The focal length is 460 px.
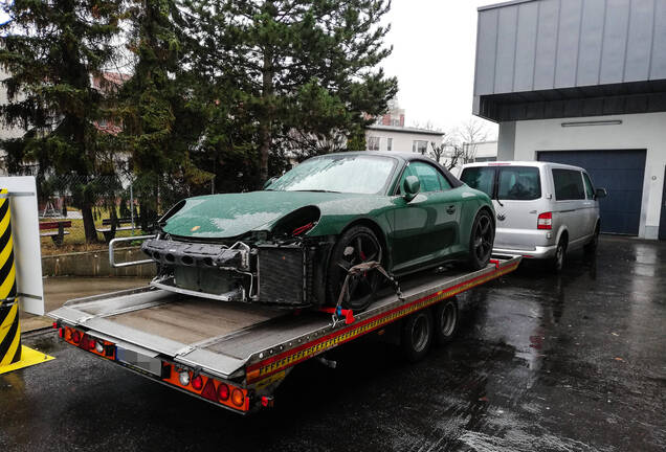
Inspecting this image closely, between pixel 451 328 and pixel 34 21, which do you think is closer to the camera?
pixel 451 328

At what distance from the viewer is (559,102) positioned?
629 inches

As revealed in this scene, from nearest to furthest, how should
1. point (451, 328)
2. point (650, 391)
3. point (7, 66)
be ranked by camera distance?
point (650, 391)
point (451, 328)
point (7, 66)

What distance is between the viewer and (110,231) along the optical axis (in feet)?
32.4

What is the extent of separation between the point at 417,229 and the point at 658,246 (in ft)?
40.2

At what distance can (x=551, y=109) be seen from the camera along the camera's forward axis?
16.1 m

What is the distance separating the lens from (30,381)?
4.10 m

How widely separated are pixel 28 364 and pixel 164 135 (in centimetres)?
685

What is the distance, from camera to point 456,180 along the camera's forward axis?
18.6 ft

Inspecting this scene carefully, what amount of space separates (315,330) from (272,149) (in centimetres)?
1395

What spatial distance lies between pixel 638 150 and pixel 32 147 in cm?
1692

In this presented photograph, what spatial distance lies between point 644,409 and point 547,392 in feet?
2.36

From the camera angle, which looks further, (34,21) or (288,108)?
(288,108)

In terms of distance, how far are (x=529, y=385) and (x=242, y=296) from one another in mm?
2714

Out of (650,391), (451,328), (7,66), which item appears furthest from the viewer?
(7,66)

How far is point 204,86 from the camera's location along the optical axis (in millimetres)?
12461

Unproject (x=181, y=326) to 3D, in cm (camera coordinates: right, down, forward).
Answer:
(-113, 75, 345)

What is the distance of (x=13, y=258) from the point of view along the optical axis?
14.5 feet

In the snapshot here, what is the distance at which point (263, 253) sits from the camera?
324 centimetres

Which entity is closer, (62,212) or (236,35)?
(62,212)

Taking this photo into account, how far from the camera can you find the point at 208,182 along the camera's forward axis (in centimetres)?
1316

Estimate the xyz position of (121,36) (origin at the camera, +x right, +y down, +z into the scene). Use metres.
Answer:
(-4.82, -4.34, 10.60)

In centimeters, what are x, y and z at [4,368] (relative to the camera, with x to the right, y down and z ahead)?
(-304, 132, 430)
